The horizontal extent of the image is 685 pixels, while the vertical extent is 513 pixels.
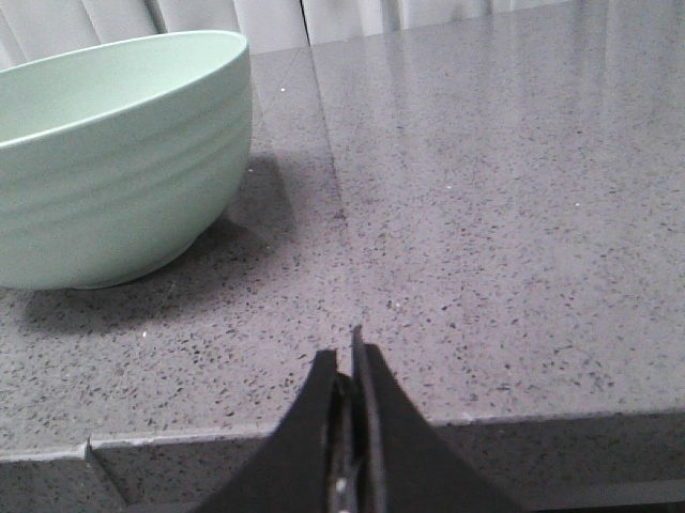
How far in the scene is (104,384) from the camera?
0.221 meters

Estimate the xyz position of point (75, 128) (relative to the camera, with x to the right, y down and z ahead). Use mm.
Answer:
(-95, -42, 192)

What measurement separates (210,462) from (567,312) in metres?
0.148

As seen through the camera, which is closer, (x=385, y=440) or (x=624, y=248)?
(x=385, y=440)

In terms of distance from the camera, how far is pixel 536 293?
22.3 centimetres

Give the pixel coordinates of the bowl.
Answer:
(107, 150)

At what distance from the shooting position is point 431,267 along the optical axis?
0.250 meters

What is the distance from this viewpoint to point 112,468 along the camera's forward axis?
0.650 ft

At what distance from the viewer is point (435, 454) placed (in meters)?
0.073

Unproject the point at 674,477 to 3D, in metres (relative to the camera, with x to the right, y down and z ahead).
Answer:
(0.113, 0.078, 0.178)

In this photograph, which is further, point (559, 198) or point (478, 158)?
point (478, 158)

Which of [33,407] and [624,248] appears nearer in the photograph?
[33,407]

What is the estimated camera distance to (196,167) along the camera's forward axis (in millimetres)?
237

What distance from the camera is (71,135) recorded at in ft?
0.631

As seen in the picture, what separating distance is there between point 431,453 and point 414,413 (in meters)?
0.012

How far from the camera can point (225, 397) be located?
20.3 centimetres

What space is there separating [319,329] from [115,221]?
0.320ft

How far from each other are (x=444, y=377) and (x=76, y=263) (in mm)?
163
